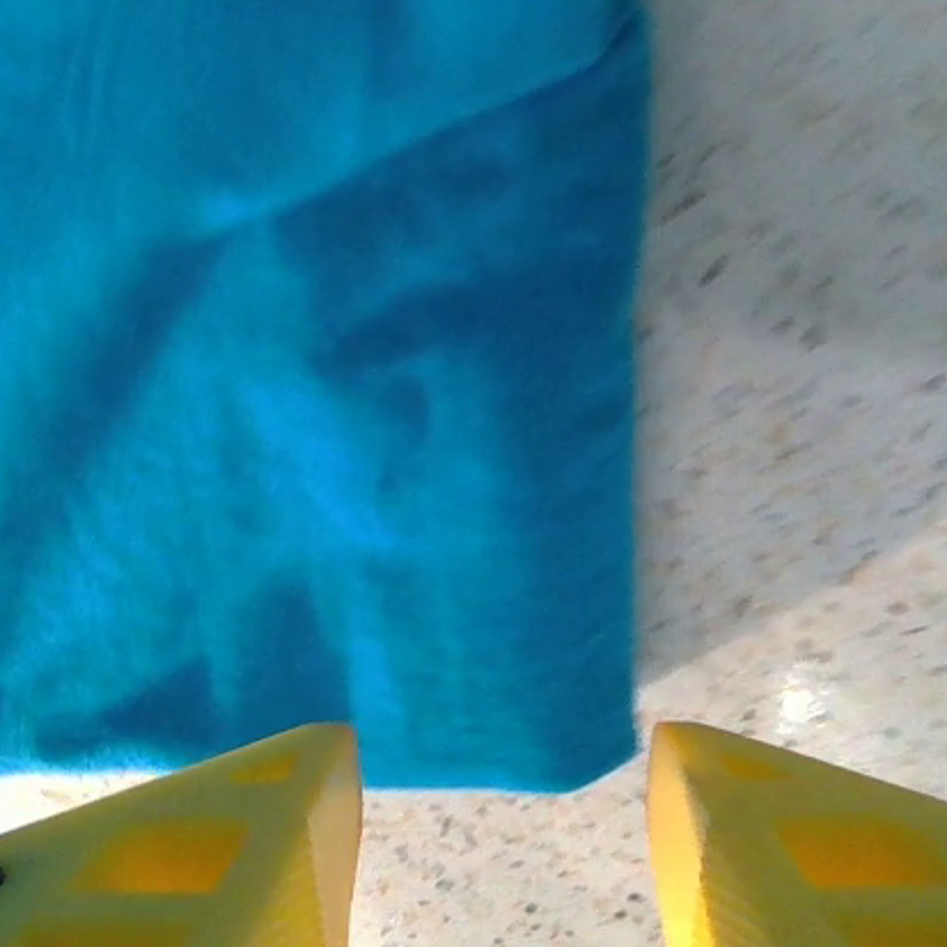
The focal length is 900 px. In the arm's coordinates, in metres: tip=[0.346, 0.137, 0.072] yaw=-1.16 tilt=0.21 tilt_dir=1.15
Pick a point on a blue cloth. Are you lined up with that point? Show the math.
Blue cloth: pixel (198, 209)
Where the gripper would land: (544, 577)
Error right in the image ≈ -0.047 m
Error up in the image ≈ 0.054 m
Image right, in the arm's axes = (cos(yaw), sin(yaw)) = (cos(-1.16), sin(-1.16)) = (0.399, -0.917)
Image up, in the arm's axes = (-sin(yaw), cos(yaw)) = (0.917, 0.399)
Move = error right * image right + error up * image up = -0.047 * (0.399, -0.917) + 0.054 * (0.917, 0.399) = (0.031, 0.065) m
Target = tip + move = (0.346, 0.137) + (0.031, 0.065) = (0.377, 0.202) m
Distance to move = sqrt(0.031^2 + 0.065^2) = 0.072 m
Lined up (within 0.02 m)? 0.072 >= 0.02, so no
